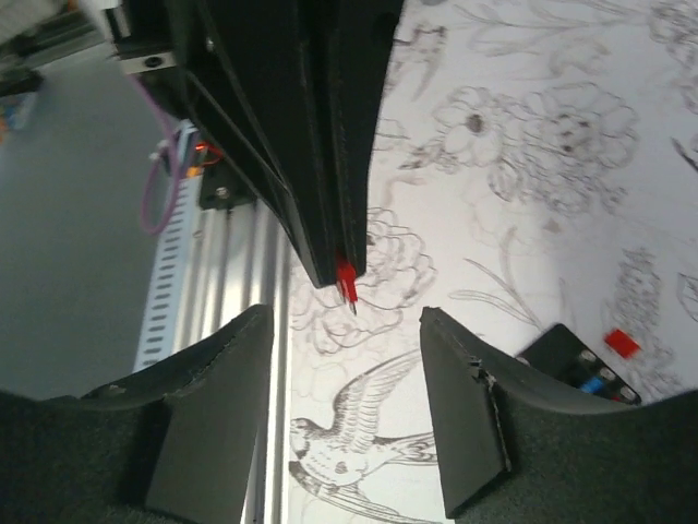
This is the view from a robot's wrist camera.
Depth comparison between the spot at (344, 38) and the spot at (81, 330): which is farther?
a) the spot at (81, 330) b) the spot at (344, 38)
a

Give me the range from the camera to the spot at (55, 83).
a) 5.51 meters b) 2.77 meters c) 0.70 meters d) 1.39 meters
c

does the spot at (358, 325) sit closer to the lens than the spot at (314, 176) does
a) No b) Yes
a

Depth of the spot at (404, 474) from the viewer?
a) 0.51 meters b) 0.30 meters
b

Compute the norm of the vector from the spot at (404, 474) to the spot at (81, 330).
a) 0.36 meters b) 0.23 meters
a

